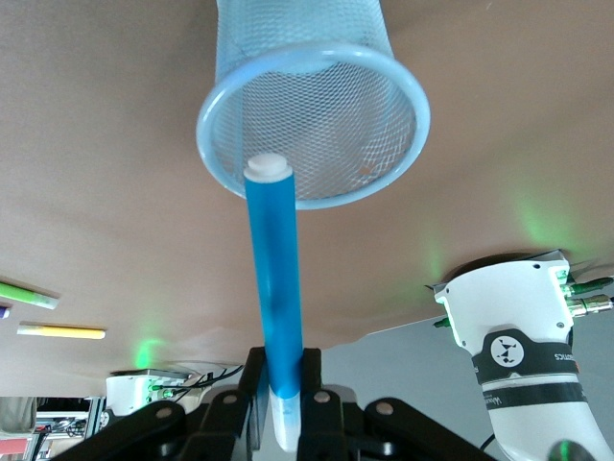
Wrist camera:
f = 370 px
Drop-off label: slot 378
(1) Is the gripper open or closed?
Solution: Closed around a pen
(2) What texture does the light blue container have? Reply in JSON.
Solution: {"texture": "mesh"}
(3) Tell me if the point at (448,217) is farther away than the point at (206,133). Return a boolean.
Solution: true
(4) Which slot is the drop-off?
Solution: Slot 378
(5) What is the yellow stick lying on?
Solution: The yellow stick is lying on the brown surface.
